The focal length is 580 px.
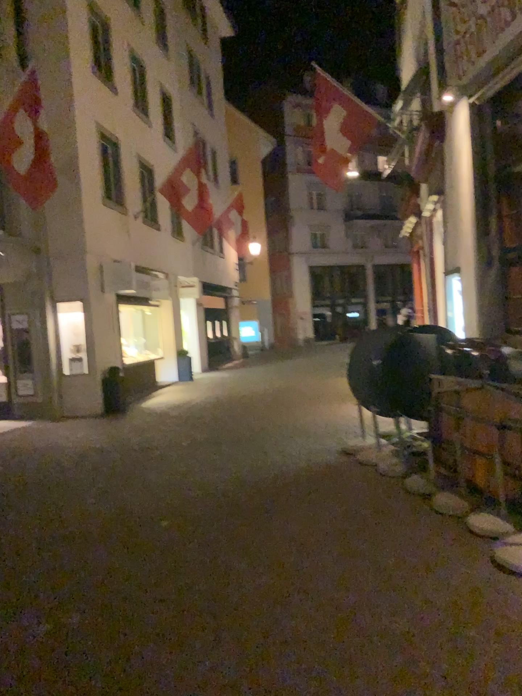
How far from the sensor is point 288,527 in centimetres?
400

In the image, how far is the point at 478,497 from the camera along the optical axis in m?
3.86

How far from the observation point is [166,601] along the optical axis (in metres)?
3.18

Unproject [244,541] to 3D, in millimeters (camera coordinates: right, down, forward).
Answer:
(-101, 1333, 3852)

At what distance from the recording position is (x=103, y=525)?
4559 mm

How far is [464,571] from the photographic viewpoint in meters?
3.07

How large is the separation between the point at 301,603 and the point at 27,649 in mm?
1394

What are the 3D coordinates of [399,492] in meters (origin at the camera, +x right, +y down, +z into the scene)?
(1.06, 1.14, 4.38)

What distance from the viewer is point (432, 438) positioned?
475cm

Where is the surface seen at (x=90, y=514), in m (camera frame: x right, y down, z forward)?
(-1.43, 1.46, 4.87)

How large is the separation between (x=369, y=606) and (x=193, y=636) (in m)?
0.87

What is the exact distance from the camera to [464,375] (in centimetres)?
449

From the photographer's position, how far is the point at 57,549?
4164 mm

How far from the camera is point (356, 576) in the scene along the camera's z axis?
317 centimetres
